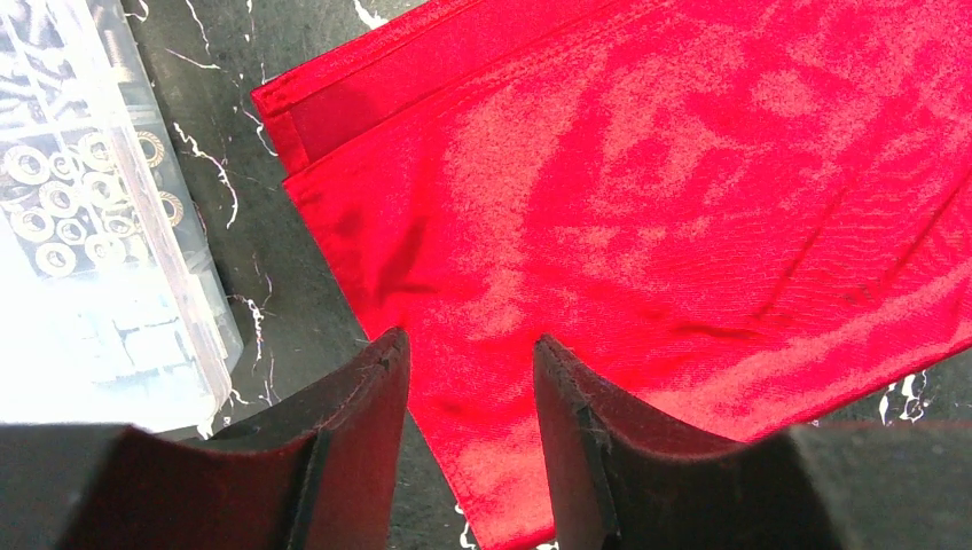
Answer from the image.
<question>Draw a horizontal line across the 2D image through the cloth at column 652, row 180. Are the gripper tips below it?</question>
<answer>Yes.</answer>
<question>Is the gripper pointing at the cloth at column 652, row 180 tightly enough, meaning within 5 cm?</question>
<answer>No.</answer>
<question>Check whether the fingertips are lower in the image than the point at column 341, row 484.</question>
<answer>No.</answer>
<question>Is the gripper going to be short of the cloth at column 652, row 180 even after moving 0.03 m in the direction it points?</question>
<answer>Yes.</answer>
